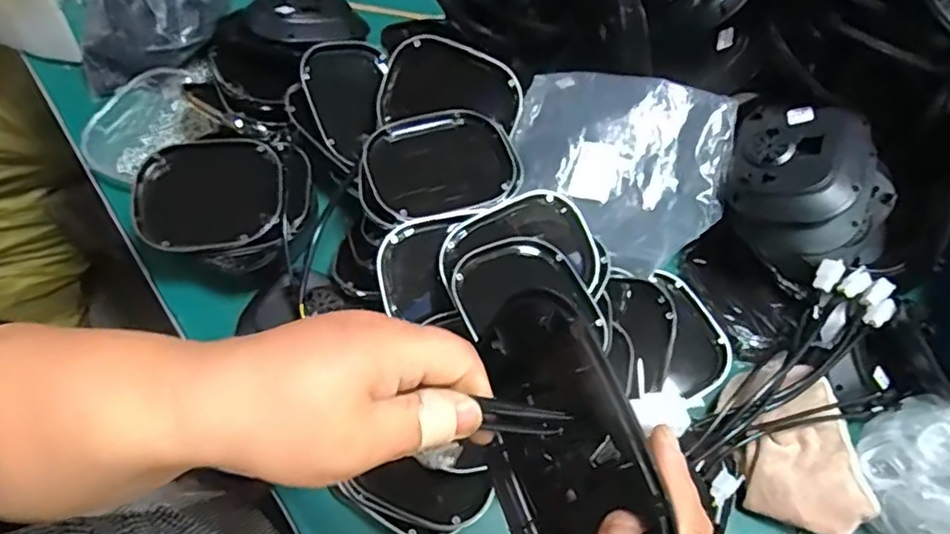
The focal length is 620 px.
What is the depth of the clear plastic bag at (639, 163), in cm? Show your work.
Endpoints: (512, 143), (732, 143)
Real size ≈ 22.8 cm
Size in pixels = 732 - 512 = 220 px
Depth = focal length × real size / size in pixels = 620 × 22.8 / 220 = 64.3 cm
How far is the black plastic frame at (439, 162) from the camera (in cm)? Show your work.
Endpoints: (358, 187), (515, 152)
Real size ≈ 15.8 cm
Size in pixels = √((515 - 358)² + (187 - 152)²) = 161 px
Depth = focal length × real size / size in pixels = 620 × 15.8 / 161 = 60.8 cm
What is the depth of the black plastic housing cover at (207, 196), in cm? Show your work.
Endpoints: (132, 195), (282, 195)
Real size ≈ 14.7 cm
Size in pixels = 282 - 132 = 150 px
Depth = focal length × real size / size in pixels = 620 × 14.7 / 150 = 60.8 cm
